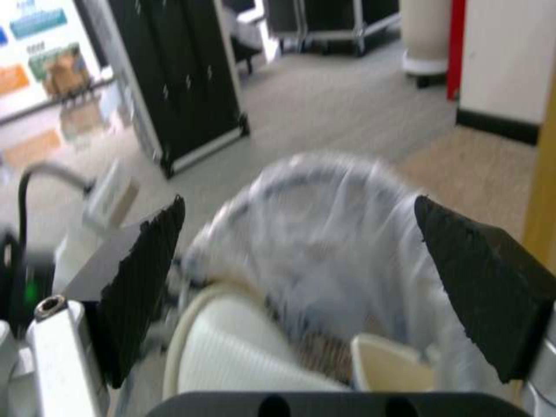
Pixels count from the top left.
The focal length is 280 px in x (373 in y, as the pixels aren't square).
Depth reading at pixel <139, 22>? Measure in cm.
It's roughly 111.5 centimeters from the lens.
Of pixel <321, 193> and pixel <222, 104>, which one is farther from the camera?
It would be pixel <222, 104>.
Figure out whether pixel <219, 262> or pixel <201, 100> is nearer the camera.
Pixel <219, 262> is closest.
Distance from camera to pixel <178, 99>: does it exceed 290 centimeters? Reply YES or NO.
NO.
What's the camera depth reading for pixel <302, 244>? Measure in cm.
Estimated at 24.9 centimeters.
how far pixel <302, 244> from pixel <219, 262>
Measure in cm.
Close to 7.2 centimeters.
